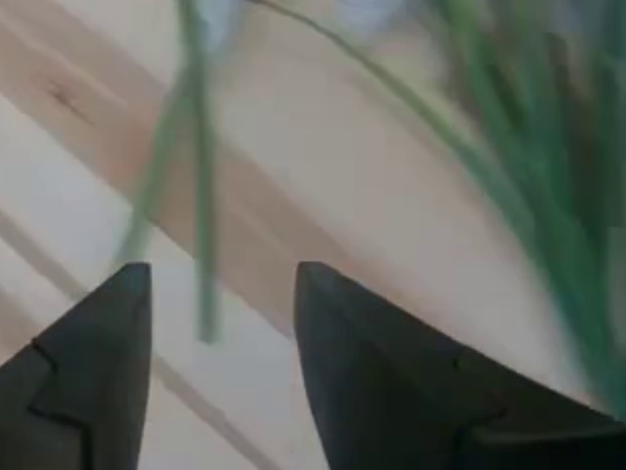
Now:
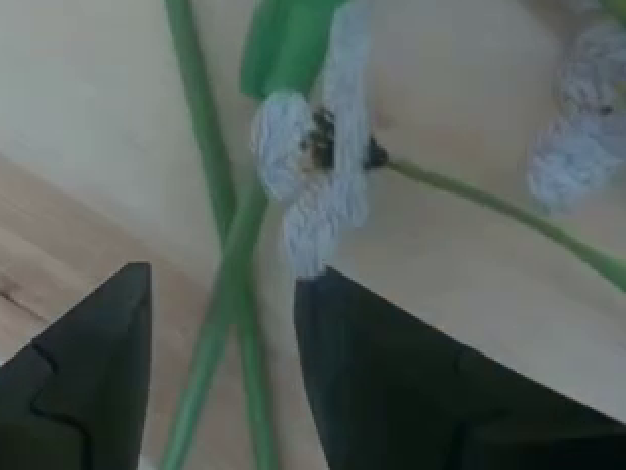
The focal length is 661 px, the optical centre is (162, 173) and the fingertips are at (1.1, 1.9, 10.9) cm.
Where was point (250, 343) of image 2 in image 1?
[198, 142]
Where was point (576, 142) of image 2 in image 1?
out of view
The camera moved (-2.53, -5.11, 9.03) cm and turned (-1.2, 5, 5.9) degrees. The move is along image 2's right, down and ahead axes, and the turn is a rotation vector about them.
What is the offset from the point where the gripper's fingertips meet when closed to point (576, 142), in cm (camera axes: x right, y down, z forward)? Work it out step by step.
In image 1: out of view, so can't triangulate
Depth by eye ≈ 9.3 cm
Right of the camera = (x - centre x) * depth / focal length = (576 - 162) * 9.3 / 661 = 5.8 cm
Down from the camera = (y - centre y) * depth / focal length = (142 - 173) * 9.3 / 661 = -0.4 cm
From the fingertips = (right, down, depth) - fingertips = (5.8, -0.4, 9.3) - (1.1, 1.9, 10.9) = (4.7, -2.3, -1.6) cm
Between the fingers? no
